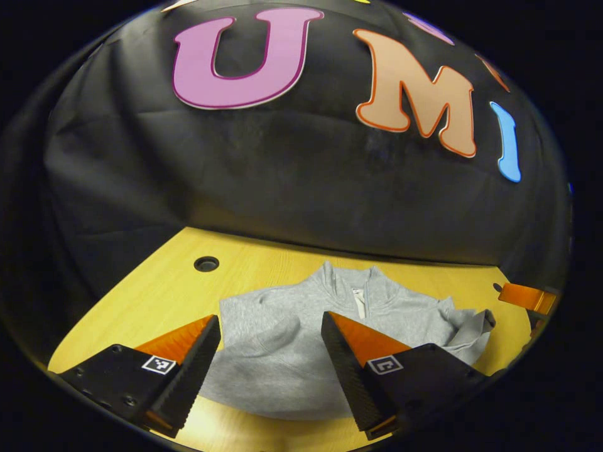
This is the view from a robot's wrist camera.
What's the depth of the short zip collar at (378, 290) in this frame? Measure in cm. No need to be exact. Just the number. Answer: 31
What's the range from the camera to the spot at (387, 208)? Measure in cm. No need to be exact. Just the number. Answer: 37
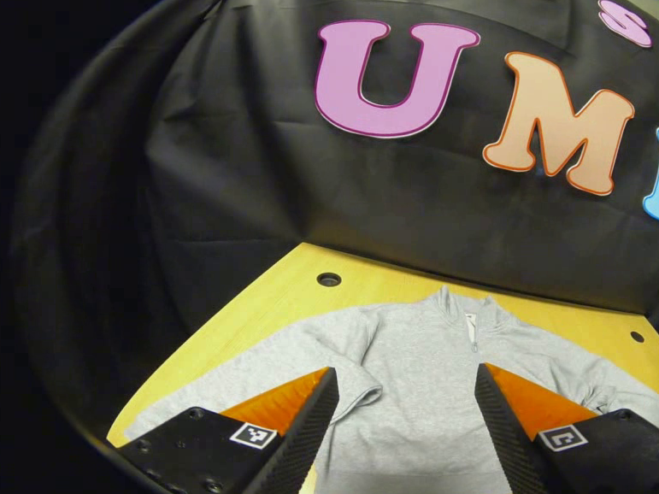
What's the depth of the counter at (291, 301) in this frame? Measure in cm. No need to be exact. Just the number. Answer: 50
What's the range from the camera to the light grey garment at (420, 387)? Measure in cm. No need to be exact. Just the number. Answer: 32
